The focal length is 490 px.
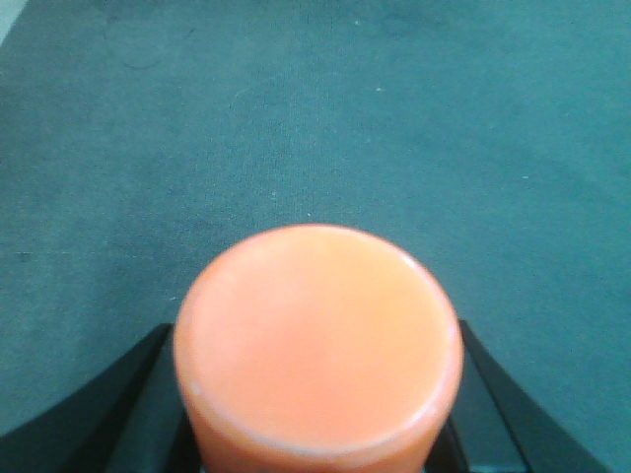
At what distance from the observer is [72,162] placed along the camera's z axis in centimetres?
46.4

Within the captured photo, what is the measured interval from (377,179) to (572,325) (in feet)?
0.651

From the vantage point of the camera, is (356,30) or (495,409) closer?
(495,409)

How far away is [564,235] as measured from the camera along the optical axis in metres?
0.426

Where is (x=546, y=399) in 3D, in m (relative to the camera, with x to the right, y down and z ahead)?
(0.172, 0.132, 0.348)

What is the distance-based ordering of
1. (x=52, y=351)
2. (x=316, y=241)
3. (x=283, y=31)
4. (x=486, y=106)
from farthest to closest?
(x=283, y=31) → (x=486, y=106) → (x=52, y=351) → (x=316, y=241)

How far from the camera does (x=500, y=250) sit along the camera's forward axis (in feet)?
1.365

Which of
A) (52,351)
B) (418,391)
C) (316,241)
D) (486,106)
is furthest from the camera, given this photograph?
(486,106)

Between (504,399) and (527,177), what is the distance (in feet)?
1.390

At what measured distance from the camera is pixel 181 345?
0.249 ft

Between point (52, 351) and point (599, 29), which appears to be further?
point (599, 29)

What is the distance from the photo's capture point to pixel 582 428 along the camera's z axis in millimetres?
338

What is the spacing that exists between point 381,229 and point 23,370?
0.297 m

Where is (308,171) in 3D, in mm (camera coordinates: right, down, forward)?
(4, -40, 463)

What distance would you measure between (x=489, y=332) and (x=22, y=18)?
0.626 meters

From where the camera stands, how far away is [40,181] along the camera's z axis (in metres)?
0.450

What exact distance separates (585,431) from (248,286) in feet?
1.155

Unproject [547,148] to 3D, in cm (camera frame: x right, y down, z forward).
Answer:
(24.0, -6.5, 48.5)

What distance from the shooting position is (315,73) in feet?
1.779

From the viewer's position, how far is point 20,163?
0.464 meters

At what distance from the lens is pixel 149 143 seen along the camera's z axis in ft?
1.571

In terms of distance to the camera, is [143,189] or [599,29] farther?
[599,29]
